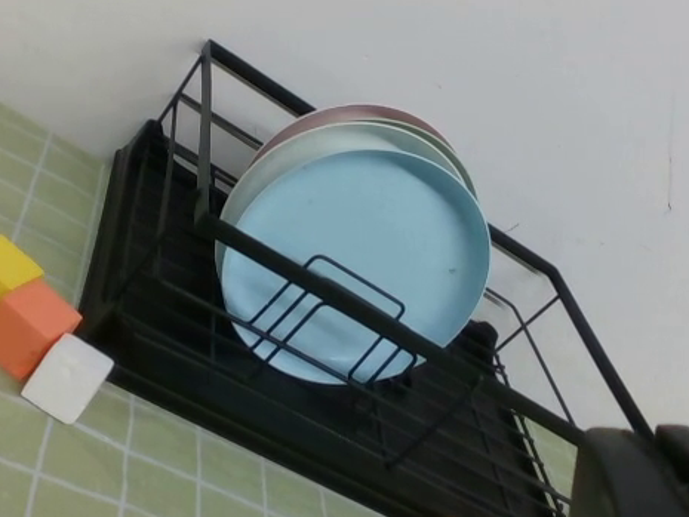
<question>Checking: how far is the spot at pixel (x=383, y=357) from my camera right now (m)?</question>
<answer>Around 0.683 m</answer>
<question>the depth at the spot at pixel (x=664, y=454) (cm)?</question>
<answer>Around 10.3 cm</answer>
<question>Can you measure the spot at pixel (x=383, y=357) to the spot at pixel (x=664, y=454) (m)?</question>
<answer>Around 0.582 m</answer>
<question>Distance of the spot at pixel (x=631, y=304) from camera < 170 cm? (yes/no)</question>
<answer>Yes</answer>
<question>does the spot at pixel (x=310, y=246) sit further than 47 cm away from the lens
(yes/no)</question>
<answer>Yes</answer>
